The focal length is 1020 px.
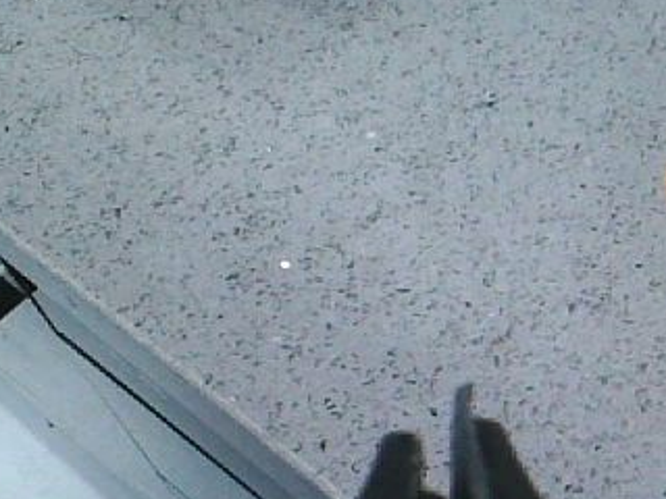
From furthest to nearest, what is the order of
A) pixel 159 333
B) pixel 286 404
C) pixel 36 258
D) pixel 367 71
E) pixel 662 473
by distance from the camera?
pixel 367 71 → pixel 36 258 → pixel 159 333 → pixel 286 404 → pixel 662 473

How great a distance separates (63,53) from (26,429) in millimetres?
970

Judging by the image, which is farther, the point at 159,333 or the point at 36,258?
the point at 36,258

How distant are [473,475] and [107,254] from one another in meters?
0.282

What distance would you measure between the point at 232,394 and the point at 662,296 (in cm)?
14.1

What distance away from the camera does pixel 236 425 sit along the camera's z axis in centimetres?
32.5

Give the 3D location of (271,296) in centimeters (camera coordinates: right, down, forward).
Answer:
(-2.0, 1.6, 34.6)

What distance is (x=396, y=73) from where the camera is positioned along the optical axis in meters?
0.396

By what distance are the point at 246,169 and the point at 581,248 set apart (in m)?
0.125

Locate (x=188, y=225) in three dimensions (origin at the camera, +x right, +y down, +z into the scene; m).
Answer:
(-0.051, -0.009, 0.368)

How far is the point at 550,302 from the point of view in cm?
33.0

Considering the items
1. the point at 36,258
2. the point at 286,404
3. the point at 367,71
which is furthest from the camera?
the point at 367,71

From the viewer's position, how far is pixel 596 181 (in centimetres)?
35.4

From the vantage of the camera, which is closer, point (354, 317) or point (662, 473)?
point (662, 473)

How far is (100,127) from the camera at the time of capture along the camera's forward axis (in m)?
0.400

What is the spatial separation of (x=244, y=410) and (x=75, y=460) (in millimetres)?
1012

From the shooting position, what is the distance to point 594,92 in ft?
1.239

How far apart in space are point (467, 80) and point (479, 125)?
2.4 centimetres

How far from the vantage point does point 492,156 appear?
0.367 meters

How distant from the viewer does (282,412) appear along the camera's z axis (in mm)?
322

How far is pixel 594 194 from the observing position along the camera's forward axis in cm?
35.1

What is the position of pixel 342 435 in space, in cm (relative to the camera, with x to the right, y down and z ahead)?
(0.3, 5.7, 31.4)

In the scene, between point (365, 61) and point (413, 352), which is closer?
point (413, 352)
